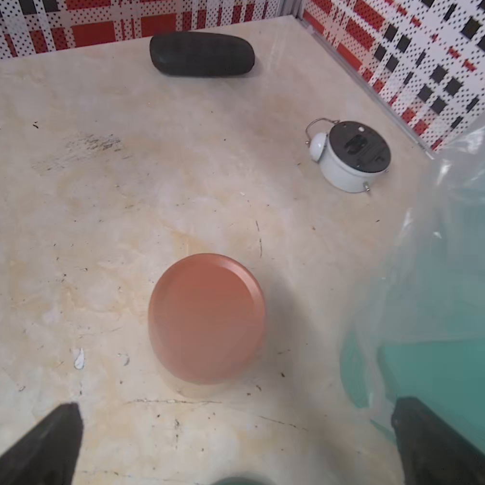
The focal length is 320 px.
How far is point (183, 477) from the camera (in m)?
0.267
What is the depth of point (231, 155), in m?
0.445
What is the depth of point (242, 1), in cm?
64.0
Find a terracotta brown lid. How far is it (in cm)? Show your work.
Pixel: (207, 309)
Opposite edges: (148, 318), (264, 318)
Size in the image = 264 - 148 = 116 px
Actual size ≈ 7.7 cm
Depth = focal length × actual size / size in the image = 320 × 7.7 / 116 = 21.2 cm
